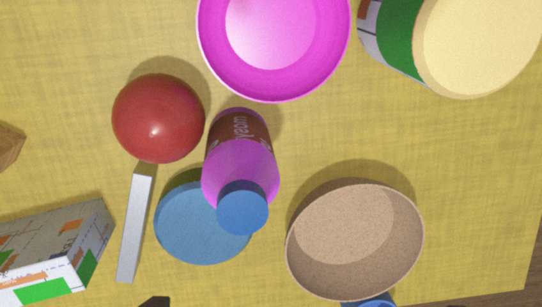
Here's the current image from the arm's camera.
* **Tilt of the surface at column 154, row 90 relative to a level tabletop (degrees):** 52
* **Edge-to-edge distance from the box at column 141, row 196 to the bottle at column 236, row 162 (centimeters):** 4.7
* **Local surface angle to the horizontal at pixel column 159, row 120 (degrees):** 22
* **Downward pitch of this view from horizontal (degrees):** 66
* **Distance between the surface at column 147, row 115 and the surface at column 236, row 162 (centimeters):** 6.9
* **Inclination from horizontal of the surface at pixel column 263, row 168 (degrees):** 62
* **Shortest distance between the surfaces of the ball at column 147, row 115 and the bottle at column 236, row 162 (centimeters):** 0.5
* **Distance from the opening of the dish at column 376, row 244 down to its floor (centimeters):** 3.7
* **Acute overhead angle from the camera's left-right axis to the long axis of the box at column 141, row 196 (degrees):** 74
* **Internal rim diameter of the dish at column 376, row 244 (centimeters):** 12.3
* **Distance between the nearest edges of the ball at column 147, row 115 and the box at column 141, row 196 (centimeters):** 1.8
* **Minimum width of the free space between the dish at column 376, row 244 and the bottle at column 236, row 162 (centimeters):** 4.7
